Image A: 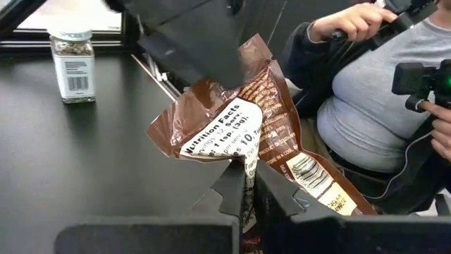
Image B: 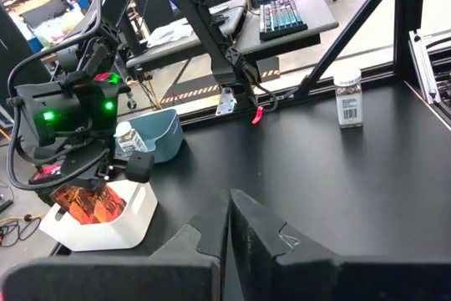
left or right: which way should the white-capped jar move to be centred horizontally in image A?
right
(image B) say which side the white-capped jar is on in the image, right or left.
right
